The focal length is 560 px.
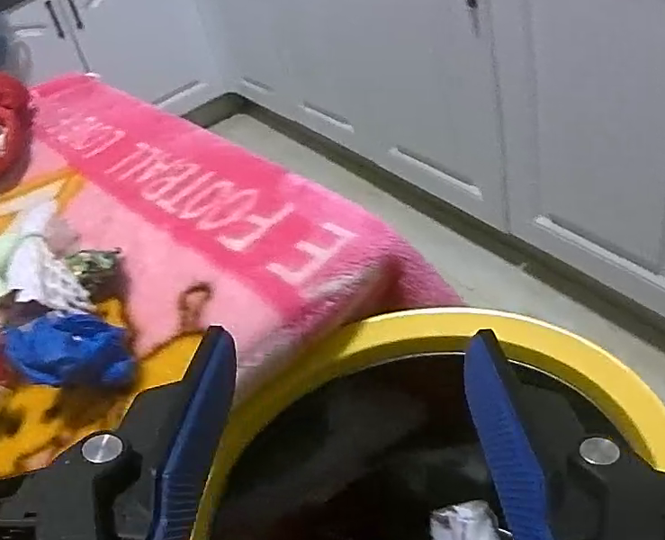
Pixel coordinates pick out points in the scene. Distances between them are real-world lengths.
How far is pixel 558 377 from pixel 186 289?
0.747ft

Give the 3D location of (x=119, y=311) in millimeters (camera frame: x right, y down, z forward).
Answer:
(-135, 29, 333)

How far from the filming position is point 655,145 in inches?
23.14

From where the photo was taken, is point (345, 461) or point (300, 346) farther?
point (345, 461)

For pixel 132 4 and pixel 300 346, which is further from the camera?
pixel 132 4

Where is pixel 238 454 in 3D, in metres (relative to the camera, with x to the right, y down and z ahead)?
(-0.055, 0.110, 0.312)

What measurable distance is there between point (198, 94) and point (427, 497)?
5.243 feet

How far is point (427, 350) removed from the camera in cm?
33.5

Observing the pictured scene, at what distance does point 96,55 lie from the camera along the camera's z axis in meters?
1.493

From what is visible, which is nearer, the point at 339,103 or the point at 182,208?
the point at 182,208

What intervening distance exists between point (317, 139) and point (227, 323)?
1.316m

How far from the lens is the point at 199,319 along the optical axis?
1.020 feet

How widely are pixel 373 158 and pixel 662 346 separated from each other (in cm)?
73.7

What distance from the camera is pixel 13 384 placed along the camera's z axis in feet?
0.976

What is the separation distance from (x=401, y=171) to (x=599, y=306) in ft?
1.654

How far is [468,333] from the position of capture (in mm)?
321

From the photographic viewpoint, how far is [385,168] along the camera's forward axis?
1204 mm

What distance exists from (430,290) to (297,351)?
0.334ft

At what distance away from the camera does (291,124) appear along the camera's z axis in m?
1.679

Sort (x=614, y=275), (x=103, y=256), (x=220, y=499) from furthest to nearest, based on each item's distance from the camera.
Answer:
(x=614, y=275)
(x=103, y=256)
(x=220, y=499)

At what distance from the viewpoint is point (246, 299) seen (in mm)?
316

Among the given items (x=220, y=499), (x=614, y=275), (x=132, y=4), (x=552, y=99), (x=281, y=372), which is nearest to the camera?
(x=220, y=499)

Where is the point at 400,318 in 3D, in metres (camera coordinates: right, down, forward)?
(0.042, 0.030, 0.338)
